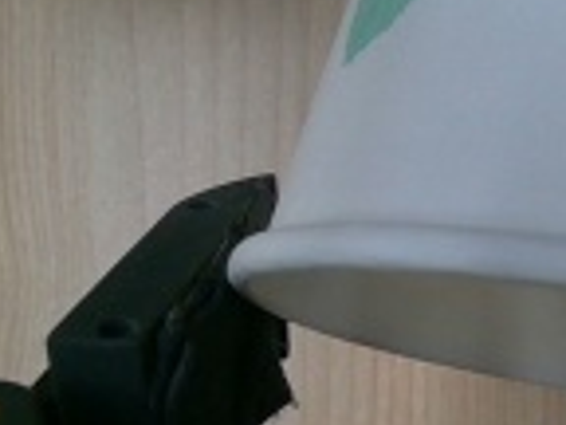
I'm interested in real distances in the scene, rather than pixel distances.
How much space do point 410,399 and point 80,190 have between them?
90 mm

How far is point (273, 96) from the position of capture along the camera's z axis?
0.20m

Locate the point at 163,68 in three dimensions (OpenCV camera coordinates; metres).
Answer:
(-0.026, -0.033, 0.206)

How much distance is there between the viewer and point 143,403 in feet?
0.24

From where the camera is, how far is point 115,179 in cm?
20.9

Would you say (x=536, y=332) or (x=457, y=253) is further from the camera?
(x=536, y=332)

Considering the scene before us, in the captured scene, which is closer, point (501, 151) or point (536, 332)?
point (501, 151)

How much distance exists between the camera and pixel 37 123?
21.1 cm

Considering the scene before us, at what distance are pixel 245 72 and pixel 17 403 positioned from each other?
0.446ft

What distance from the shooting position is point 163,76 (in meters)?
0.21

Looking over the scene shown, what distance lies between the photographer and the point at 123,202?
20.9 cm

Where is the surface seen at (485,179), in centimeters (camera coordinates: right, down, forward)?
(1.3, -0.2, 5.4)

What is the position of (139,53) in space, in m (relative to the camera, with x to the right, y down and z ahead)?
(-0.031, -0.036, 0.207)

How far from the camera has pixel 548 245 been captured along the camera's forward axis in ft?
0.17

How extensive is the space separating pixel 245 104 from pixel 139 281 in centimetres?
12.5

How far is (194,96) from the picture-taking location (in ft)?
0.67

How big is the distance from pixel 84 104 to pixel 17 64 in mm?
17

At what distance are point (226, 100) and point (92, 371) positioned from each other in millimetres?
136

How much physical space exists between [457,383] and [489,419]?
0.01m

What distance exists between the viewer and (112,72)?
0.21 m
